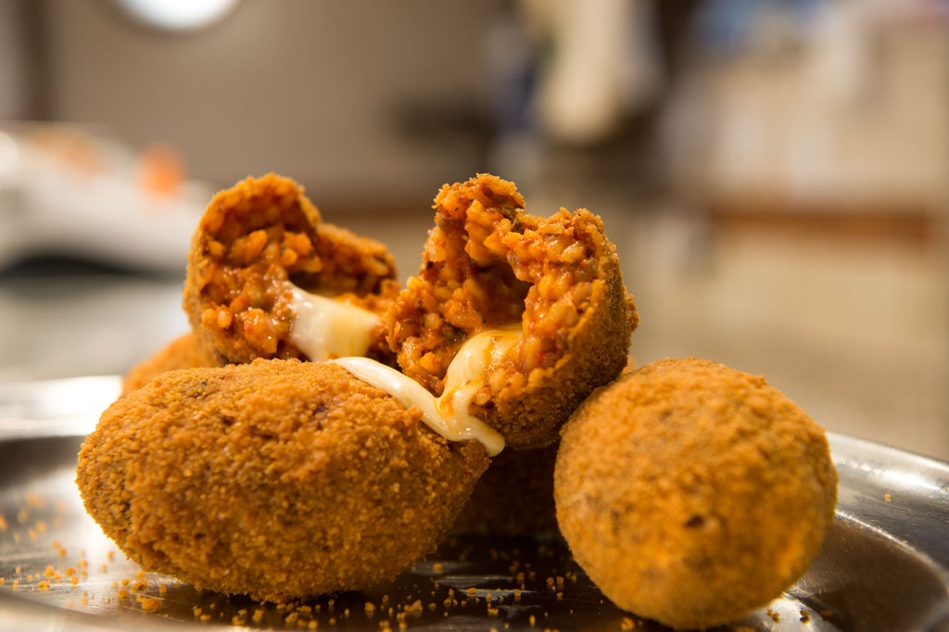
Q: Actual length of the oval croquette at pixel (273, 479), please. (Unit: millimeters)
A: Around 80mm long.
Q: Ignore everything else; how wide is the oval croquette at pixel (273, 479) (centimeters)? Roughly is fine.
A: It's about 5cm across.
